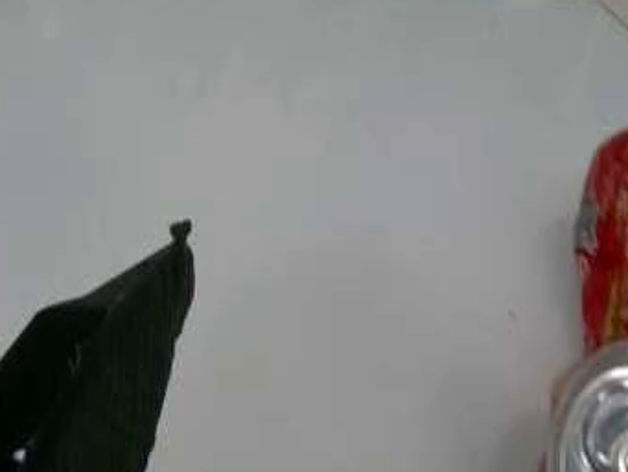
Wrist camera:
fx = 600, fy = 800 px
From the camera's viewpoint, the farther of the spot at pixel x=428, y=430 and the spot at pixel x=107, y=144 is the spot at pixel x=107, y=144.
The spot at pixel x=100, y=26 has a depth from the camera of 35.8 centimeters.
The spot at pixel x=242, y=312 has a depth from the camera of 22.9 centimeters.
